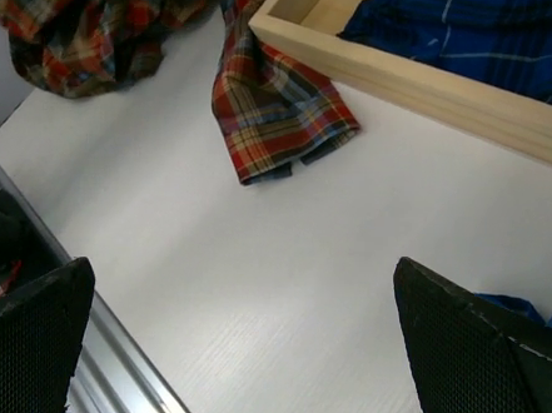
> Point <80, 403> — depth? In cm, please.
44.7 cm
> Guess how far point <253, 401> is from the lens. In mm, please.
387 mm
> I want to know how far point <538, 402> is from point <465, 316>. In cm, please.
2.7 cm
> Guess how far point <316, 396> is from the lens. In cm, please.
37.0 cm
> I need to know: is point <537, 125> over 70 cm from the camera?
no
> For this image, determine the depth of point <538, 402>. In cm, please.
7.8 cm
